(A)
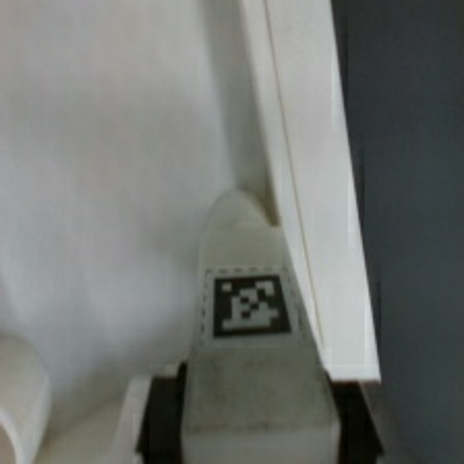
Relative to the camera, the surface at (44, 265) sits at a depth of 152 mm.
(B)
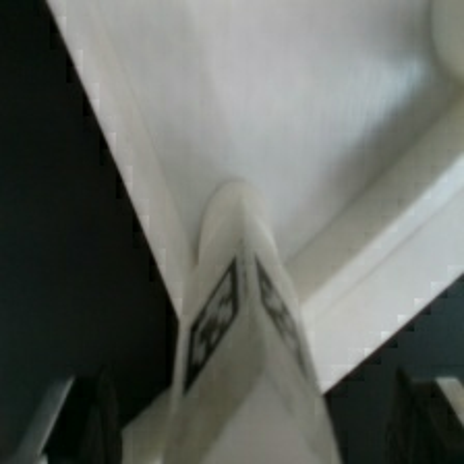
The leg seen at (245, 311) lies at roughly 79 mm from the camera.
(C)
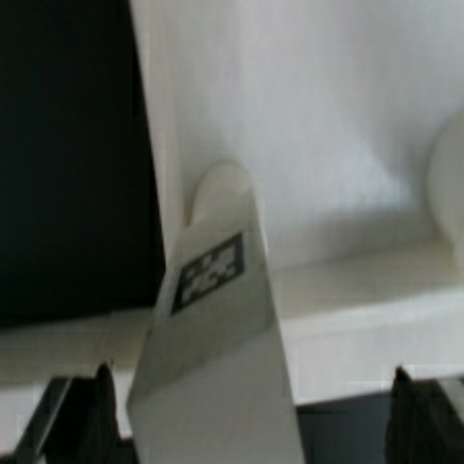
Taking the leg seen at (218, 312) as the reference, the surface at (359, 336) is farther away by 68 mm.
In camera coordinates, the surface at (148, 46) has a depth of 114 mm.
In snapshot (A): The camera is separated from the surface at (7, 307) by 155 mm.
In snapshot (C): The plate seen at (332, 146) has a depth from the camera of 153 mm.
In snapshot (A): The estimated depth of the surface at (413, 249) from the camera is 162 mm.
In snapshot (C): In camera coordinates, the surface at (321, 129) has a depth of 151 mm.
